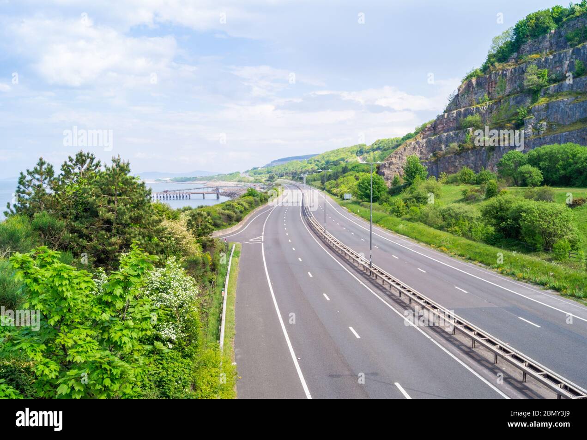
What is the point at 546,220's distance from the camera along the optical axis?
3926 cm

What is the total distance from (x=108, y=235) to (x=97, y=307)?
56.5 ft

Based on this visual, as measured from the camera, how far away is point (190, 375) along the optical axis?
14.2 metres

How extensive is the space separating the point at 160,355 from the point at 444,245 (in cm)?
3677

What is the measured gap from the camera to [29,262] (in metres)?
8.50

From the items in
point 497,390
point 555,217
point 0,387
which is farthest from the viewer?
point 555,217

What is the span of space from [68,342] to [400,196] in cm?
7523

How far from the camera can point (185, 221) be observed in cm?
3698

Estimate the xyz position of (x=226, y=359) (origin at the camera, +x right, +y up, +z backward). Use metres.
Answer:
(-2.60, -5.40, -15.83)

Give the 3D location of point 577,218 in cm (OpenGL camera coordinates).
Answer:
(3325, 21, -4797)

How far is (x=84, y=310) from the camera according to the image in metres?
8.92

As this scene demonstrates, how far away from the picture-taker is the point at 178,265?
2100 cm

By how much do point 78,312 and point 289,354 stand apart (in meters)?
11.0

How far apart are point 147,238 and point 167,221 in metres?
7.22

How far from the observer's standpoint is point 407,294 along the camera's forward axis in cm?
2551

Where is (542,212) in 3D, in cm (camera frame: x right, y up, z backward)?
(2416, 72, -3976)

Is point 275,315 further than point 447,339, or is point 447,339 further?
point 275,315

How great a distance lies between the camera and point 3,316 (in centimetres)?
906

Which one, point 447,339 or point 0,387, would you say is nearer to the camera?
point 0,387

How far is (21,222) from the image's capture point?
22347mm

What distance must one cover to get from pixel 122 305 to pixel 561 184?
243ft

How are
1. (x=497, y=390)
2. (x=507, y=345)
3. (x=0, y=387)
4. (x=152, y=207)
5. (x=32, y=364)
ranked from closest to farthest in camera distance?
(x=0, y=387) < (x=32, y=364) < (x=497, y=390) < (x=507, y=345) < (x=152, y=207)

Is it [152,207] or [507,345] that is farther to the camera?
[152,207]
